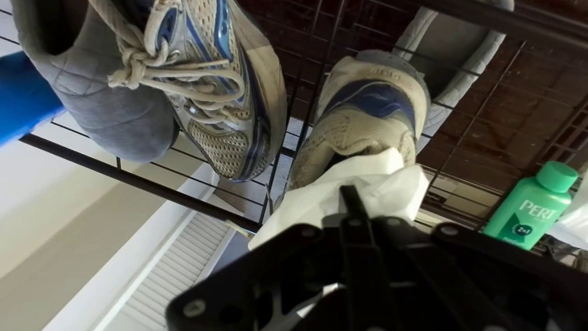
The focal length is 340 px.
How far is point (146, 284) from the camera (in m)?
1.426
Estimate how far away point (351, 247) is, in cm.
10.4
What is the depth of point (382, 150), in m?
0.187
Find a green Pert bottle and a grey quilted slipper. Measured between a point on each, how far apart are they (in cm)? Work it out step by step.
Green Pert bottle: pixel (528, 212), depth ≈ 27.3 cm
Grey quilted slipper: pixel (106, 110), depth ≈ 27.4 cm
Gap in the image plane ≈ 35.2 cm
Depth gap = 27.4 − 27.3 = 0.1 cm
Straight-line distance = √(gap in the image plane² + depth gap²) = √(35.2² + 0.1²) = 35.2 cm
